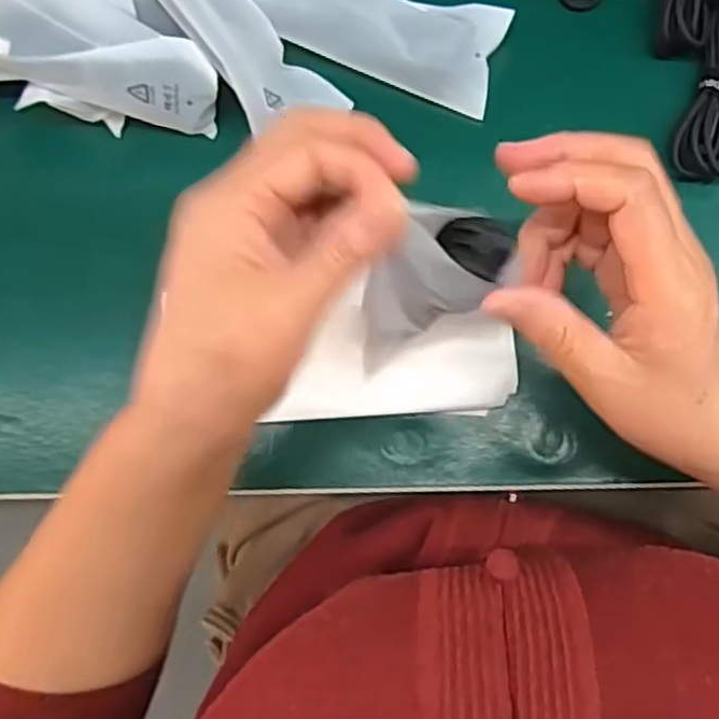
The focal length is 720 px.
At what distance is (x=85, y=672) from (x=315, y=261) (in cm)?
17.8

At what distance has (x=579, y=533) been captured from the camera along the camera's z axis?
372 mm

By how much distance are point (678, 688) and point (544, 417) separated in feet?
0.607

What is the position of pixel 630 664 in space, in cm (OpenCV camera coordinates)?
(8.6, 9.5, 22.1)

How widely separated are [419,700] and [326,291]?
0.133m

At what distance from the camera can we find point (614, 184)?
0.734 feet

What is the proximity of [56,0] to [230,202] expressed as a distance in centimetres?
21.8

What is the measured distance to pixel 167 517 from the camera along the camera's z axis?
0.292 metres

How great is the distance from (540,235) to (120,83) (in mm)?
251

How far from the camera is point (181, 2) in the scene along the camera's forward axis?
1.254 feet

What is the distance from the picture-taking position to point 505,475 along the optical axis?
381mm

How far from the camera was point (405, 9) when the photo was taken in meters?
0.390

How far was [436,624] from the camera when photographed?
0.243m

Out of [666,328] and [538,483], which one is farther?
[538,483]

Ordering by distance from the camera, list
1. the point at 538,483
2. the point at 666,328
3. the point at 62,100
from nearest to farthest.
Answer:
the point at 666,328 → the point at 538,483 → the point at 62,100

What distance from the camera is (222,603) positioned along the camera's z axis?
1.656 ft

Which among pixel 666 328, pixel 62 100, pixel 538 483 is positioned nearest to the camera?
pixel 666 328

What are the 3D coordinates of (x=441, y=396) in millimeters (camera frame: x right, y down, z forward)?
(45, 18, 372)

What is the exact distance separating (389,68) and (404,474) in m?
0.223

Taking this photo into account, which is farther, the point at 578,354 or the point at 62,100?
the point at 62,100

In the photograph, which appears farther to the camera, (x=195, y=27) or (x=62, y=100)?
(x=62, y=100)

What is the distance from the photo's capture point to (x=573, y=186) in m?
0.231

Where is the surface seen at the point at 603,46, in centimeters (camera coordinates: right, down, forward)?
(14.9, -19.2, 40.2)
